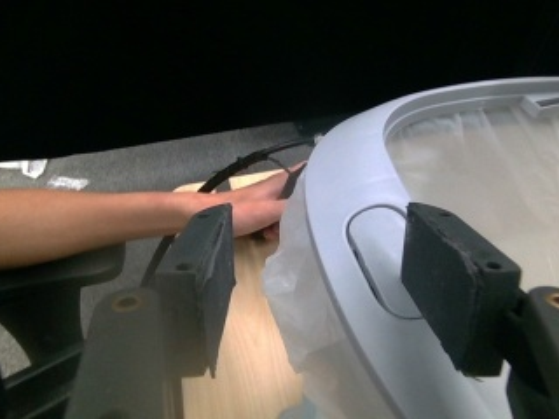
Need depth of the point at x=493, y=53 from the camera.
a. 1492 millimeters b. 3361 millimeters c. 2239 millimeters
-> a.
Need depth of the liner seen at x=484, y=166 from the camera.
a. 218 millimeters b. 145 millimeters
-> a.
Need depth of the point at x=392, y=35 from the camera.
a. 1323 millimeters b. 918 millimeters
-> a.
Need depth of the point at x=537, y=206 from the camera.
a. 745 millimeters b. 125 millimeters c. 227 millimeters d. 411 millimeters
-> c.
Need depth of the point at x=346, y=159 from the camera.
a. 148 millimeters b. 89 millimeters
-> a.
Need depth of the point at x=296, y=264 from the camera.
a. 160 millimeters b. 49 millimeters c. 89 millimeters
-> a.
